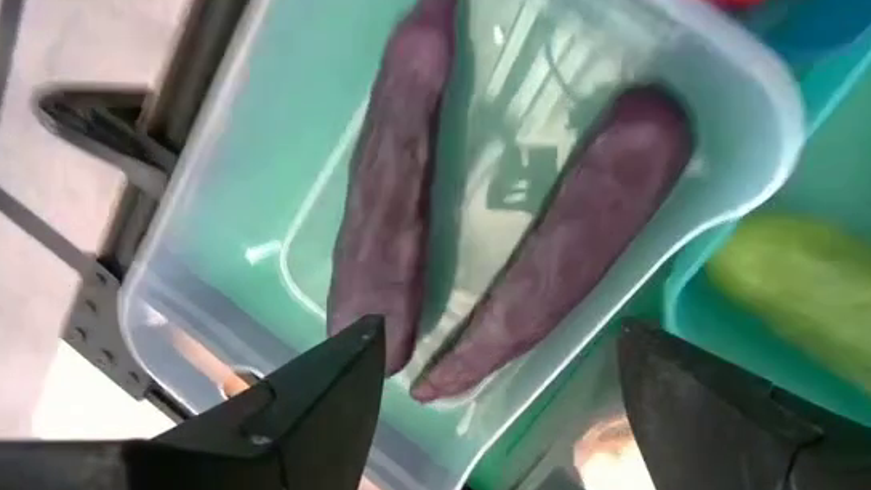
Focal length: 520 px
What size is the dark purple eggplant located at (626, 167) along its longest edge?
~13.3 cm
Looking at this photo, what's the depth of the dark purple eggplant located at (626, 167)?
~15.7 cm
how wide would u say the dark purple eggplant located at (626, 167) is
~2.9 cm
